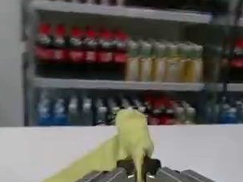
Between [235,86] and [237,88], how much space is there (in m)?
0.016

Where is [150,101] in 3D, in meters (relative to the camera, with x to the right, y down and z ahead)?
(0.161, 0.060, 1.494)

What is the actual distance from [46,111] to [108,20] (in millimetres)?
666

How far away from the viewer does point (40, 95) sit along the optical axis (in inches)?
59.61

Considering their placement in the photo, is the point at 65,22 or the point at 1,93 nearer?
the point at 65,22

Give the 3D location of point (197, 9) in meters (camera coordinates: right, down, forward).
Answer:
(0.404, -0.426, 1.415)

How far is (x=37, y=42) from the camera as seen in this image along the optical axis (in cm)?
130.0

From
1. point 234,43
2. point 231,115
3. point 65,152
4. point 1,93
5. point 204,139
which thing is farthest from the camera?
point 1,93

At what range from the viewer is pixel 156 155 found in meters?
0.509

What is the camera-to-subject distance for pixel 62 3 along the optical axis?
3.965 ft

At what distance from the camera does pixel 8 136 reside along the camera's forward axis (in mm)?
534

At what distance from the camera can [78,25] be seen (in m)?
1.568

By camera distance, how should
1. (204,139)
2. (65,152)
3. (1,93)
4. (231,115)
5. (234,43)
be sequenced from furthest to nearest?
(1,93), (231,115), (234,43), (204,139), (65,152)

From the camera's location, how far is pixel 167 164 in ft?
1.570

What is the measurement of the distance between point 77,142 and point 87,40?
847 millimetres

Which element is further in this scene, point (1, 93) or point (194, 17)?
point (1, 93)

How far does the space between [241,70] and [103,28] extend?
2.737 feet

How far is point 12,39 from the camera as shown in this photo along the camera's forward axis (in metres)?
1.732

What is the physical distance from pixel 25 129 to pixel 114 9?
33.73 inches

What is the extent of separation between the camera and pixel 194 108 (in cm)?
155.7

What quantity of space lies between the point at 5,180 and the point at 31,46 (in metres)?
0.953

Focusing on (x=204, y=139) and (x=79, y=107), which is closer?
(x=204, y=139)

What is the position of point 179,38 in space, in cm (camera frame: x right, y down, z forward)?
(37.4, -33.8, 173.3)
